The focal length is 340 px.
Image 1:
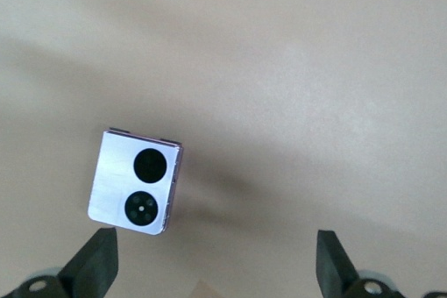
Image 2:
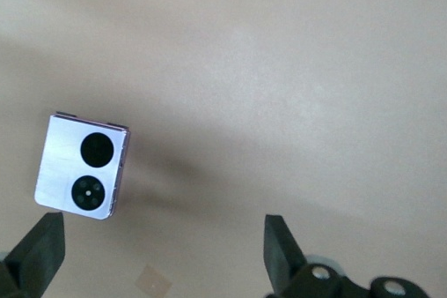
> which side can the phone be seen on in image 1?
left
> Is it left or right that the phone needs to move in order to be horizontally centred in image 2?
right
